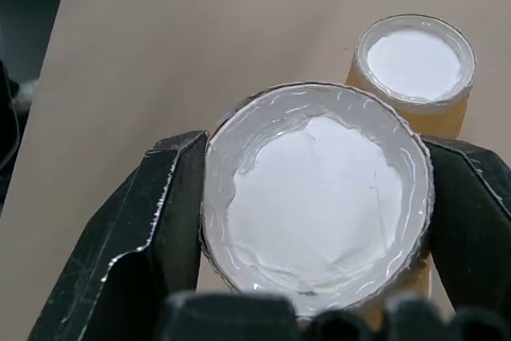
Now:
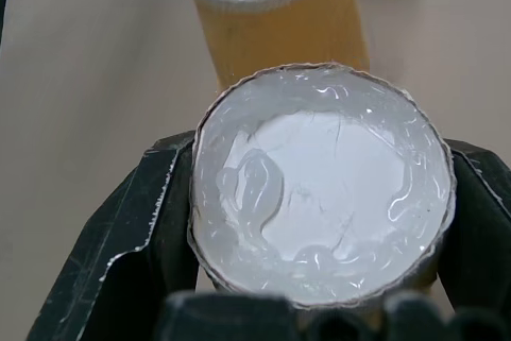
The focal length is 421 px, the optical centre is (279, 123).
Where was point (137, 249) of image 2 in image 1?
on the gripper
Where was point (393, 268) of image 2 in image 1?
moved
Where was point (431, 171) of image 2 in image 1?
moved
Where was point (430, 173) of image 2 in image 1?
moved
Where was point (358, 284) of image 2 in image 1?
moved
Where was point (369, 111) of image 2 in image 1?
moved
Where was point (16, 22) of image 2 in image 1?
[38, 129]
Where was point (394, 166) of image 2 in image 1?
moved
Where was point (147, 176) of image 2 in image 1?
on the gripper
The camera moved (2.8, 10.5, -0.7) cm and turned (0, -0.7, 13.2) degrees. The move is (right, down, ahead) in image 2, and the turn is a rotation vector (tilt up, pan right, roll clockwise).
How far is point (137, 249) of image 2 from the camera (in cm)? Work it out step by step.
In image 1: it moves with the camera, so can't triangulate
Estimated depth ≈ 5.9 cm
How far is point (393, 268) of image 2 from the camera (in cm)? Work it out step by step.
In image 1: it moved, so can't triangulate
Estimated depth ≈ 6.9 cm
